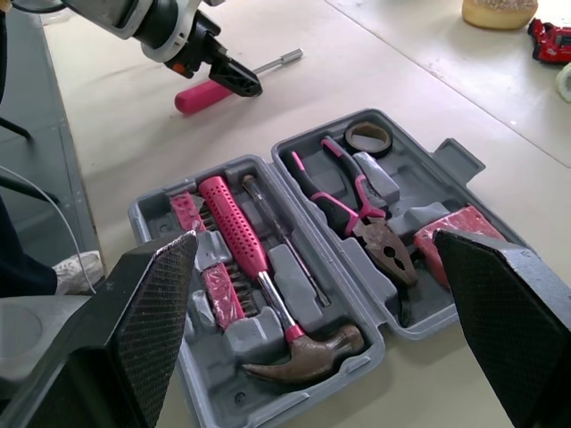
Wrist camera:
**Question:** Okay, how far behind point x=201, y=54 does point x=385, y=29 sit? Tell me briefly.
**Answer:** From the viewpoint, point x=385, y=29 is farther than point x=201, y=54 by approximately 0.128 meters.

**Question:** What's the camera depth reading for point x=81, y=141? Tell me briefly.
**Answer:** From where the picture was taken, point x=81, y=141 is about 0.368 meters away.

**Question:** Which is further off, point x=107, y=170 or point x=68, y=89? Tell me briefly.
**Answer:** Of the two, point x=107, y=170 and point x=68, y=89, the farther is point x=68, y=89.

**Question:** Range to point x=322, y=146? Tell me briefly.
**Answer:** The range from the camera to point x=322, y=146 is 0.324 meters.

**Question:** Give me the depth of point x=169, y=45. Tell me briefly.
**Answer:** Point x=169, y=45 appears at a camera distance of 0.312 meters.

